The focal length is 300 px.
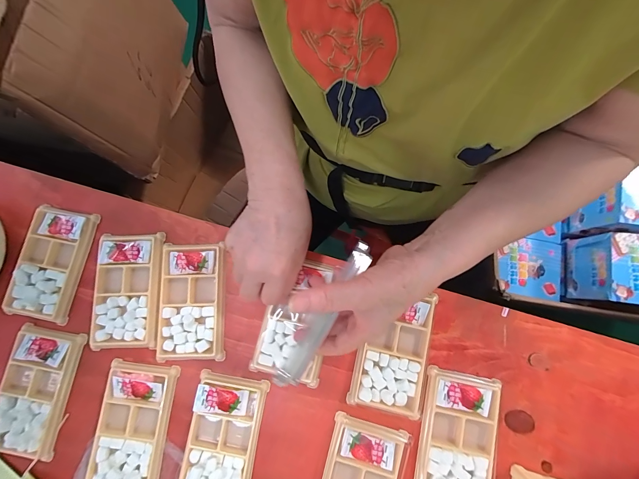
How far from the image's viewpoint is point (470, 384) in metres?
0.32

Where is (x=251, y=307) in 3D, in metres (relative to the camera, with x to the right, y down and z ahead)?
(-0.083, 0.083, 0.363)

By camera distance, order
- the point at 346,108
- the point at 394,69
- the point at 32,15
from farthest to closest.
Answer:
the point at 32,15 → the point at 346,108 → the point at 394,69

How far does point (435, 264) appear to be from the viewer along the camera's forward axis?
0.25m

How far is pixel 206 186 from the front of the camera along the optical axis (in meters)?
1.13

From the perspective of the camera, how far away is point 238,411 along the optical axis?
1.086 ft

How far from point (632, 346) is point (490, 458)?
20.8 centimetres

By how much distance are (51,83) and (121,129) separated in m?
0.15

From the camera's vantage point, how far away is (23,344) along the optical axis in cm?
34.9

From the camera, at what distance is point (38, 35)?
1.569 feet

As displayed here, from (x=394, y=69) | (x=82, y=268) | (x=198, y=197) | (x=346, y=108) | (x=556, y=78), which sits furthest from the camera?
(x=198, y=197)

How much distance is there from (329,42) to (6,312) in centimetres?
48.1

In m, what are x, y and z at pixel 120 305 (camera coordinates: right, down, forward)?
(-0.237, 0.078, 0.353)

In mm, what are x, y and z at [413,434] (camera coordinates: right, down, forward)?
(103, 214, 325)

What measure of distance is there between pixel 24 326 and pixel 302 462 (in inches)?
14.40

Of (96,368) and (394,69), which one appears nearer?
(394,69)

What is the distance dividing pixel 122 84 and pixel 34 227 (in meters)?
0.39

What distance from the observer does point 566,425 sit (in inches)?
12.83

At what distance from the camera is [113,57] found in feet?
1.92

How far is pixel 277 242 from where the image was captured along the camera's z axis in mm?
287

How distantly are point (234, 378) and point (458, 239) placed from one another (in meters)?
0.28

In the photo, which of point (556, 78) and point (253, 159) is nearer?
point (556, 78)

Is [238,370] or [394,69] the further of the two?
[238,370]
